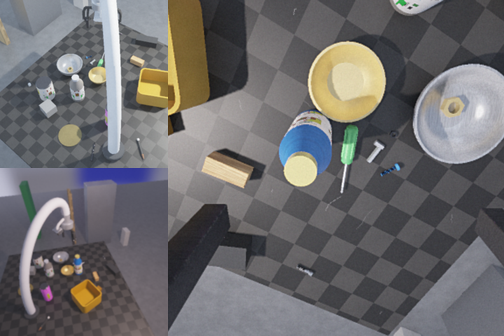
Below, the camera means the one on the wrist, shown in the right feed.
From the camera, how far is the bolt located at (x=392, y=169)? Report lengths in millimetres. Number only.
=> 423
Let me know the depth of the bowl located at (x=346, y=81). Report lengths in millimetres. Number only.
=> 377
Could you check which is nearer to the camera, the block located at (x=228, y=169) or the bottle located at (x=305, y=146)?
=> bottle
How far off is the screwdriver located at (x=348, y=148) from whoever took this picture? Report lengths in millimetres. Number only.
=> 399
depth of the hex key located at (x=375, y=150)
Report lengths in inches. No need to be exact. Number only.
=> 16
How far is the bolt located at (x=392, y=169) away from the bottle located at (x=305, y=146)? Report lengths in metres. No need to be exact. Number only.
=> 0.20
